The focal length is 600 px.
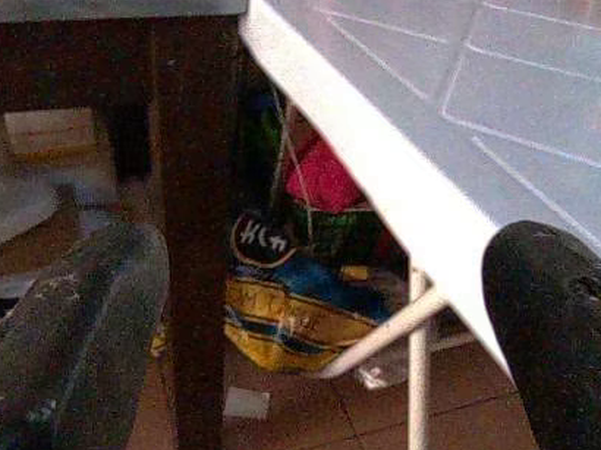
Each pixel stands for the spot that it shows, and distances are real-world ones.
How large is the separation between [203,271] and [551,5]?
14.85 inches

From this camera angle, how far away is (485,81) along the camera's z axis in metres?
0.310

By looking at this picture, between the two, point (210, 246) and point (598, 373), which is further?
point (210, 246)

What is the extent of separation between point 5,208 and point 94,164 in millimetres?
173

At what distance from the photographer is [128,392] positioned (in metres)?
0.083

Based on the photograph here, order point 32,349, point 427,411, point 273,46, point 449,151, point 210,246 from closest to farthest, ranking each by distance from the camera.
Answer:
point 32,349 → point 449,151 → point 273,46 → point 210,246 → point 427,411

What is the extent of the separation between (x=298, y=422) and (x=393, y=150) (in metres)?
0.753

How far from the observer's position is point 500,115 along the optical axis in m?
0.281

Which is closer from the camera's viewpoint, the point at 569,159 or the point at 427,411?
the point at 569,159

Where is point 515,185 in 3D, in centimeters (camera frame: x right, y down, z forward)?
(8.3, -1.5, 23.4)

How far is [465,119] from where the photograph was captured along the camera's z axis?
27.4 centimetres

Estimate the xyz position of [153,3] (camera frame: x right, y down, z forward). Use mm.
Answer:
(-100, -150, 404)

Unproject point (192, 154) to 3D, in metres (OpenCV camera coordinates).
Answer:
(-0.090, -0.058, 0.500)

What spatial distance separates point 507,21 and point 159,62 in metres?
0.244

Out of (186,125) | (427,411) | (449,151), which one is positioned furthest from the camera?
(427,411)

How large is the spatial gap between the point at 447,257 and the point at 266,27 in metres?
0.229

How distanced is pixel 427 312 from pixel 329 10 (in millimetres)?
342

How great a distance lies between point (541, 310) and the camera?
0.084m

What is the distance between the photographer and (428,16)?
0.383m

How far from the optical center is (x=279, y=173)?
1.019m

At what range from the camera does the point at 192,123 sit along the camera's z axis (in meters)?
0.481

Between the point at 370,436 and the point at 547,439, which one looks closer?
the point at 547,439

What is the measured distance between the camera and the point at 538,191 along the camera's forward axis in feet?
0.758
